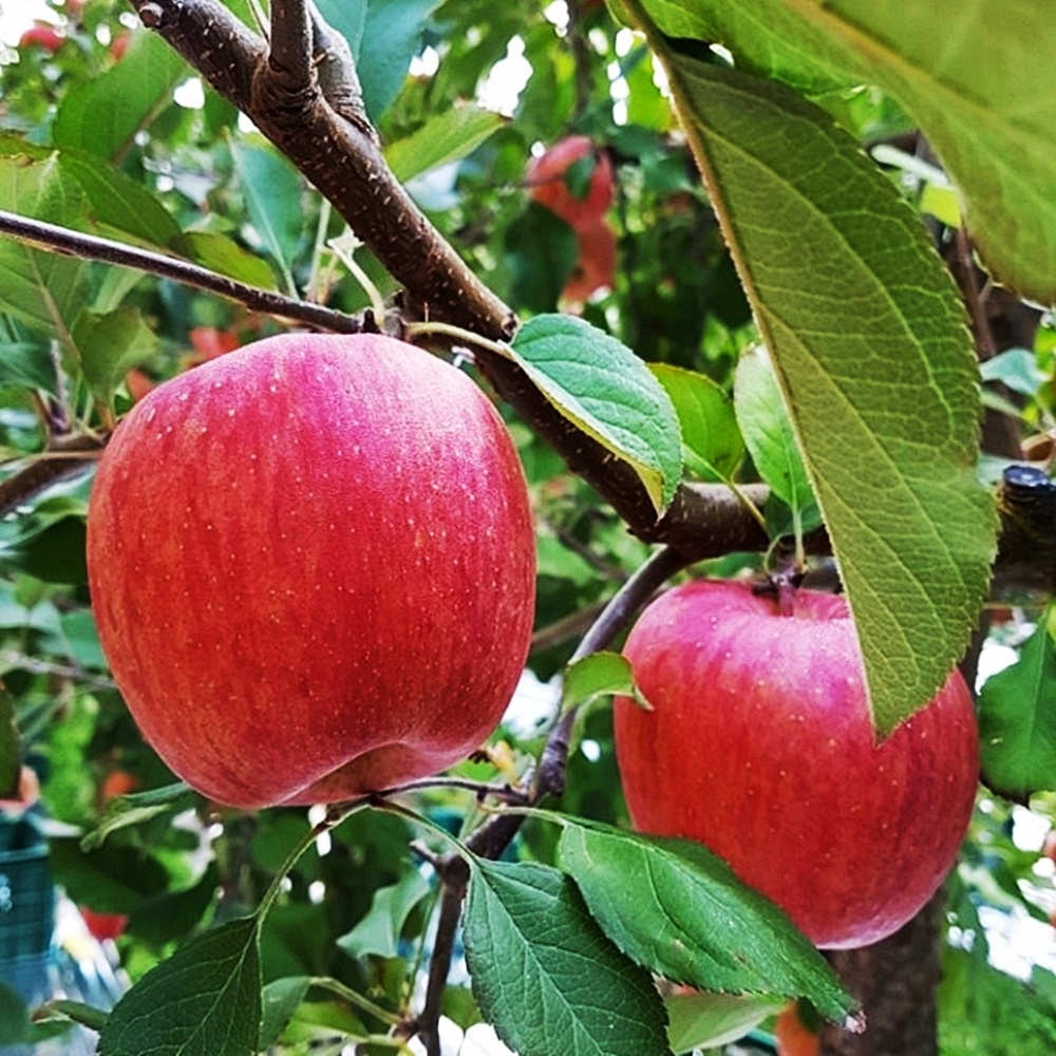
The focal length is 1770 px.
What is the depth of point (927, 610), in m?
0.258
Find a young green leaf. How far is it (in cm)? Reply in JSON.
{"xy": [856, 369], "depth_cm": 24.0}
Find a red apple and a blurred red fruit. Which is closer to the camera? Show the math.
Red apple: at (313, 569), depth ≈ 30.7 cm
Blurred red fruit: at (560, 187), depth ≈ 83.6 cm
Compare the depths: 30.7 < 83.6
Closer to the camera: red apple
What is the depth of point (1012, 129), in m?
0.216
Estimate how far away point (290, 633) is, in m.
0.307
